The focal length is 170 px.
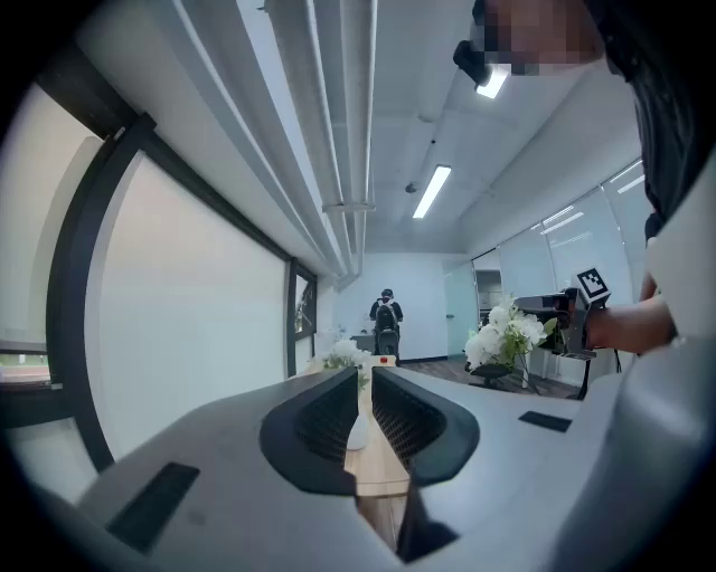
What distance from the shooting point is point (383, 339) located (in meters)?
2.530

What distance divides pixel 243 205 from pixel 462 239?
172.08 inches

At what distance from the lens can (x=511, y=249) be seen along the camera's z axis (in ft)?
7.771

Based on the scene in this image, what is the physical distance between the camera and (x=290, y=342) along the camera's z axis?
1.632 m

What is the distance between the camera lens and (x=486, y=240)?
292.9 cm

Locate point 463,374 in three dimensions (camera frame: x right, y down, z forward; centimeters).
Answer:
(169.0, 147.9, 232.2)

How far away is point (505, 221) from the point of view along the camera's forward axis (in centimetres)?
232.9

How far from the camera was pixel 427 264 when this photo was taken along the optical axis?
11.853 ft

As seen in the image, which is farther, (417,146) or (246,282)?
(417,146)

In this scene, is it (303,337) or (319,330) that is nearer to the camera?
(303,337)

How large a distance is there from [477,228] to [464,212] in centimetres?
52.2

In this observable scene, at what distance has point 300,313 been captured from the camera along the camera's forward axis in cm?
247.5

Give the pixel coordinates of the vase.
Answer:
[358, 430]

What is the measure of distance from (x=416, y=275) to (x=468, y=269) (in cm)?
131.1

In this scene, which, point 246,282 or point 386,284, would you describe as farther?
point 386,284

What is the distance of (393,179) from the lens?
2.434m

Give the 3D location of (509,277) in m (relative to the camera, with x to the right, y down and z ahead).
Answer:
(2.687, -0.132, 2.463)

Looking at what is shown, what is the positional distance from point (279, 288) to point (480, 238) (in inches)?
149.68
